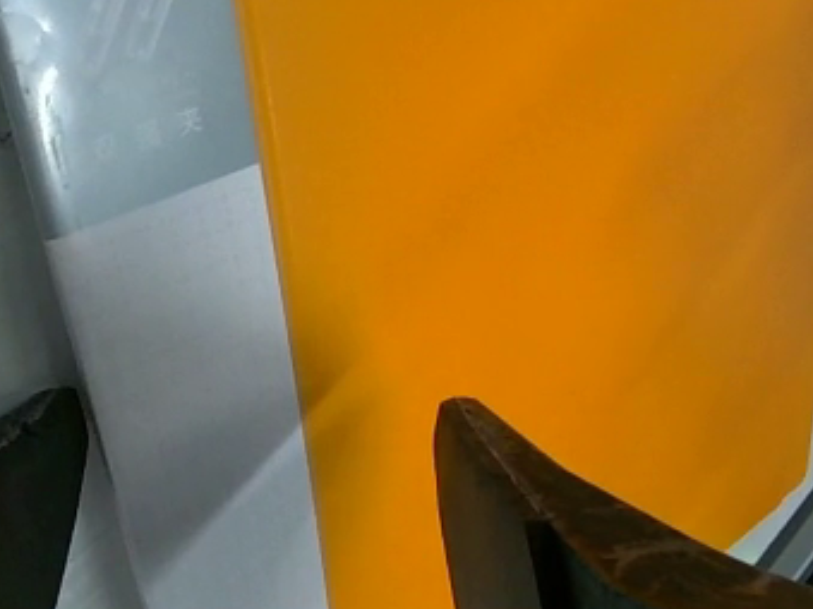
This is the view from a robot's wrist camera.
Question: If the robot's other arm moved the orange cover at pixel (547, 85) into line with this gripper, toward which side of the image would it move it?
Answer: Left.

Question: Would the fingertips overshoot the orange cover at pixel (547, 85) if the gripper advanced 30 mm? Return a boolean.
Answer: False

